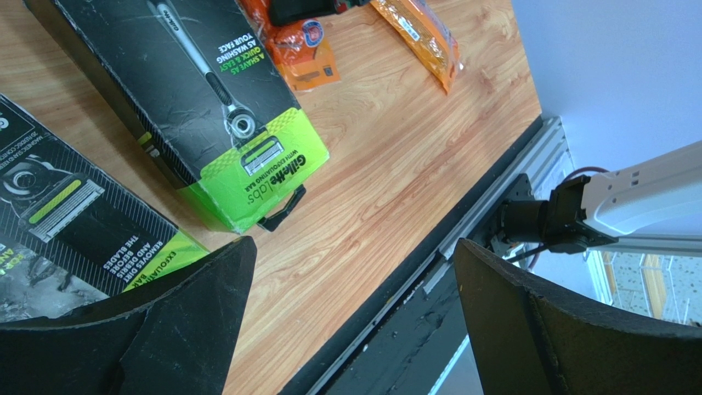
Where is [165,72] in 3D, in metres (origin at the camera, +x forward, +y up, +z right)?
(0.211, 0.077, -0.114)

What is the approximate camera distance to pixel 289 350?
0.317 meters

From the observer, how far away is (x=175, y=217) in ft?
0.854

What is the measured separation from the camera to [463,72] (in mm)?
502

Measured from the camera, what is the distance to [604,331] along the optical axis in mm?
61

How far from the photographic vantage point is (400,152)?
0.415m

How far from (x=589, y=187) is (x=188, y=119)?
43.0cm

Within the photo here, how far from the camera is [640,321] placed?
7.1 centimetres

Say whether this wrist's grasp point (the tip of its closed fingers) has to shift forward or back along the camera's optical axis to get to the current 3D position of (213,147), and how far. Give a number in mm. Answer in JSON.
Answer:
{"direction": "forward", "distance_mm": 80}

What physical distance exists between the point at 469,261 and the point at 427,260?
0.326 m

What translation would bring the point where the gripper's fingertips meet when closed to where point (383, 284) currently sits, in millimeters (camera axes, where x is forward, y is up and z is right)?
(247, -74, 31)

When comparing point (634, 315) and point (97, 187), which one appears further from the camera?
point (97, 187)

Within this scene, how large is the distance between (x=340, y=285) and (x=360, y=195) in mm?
94

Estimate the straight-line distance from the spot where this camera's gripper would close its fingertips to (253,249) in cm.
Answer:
4.3

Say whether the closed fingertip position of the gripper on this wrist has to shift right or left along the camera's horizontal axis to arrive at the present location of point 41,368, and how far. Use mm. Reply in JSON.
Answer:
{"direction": "left", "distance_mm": 45}

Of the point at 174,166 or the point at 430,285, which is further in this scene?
the point at 430,285

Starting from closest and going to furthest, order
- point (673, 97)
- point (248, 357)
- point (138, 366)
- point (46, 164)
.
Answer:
point (138, 366), point (46, 164), point (248, 357), point (673, 97)

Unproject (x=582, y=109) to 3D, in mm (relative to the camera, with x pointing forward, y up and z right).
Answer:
(678, 176, 436)

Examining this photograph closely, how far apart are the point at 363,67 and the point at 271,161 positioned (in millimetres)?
184

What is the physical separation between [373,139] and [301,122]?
13.2cm

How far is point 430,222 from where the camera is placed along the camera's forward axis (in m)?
0.446

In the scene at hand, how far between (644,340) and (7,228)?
23.5 cm

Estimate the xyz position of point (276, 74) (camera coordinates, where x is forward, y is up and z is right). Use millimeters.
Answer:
(258, 92, -58)

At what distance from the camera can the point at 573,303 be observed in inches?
3.24

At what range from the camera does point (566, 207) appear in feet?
1.437

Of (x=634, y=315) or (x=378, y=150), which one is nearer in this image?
(x=634, y=315)

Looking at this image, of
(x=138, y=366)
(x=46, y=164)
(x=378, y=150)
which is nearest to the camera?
(x=138, y=366)
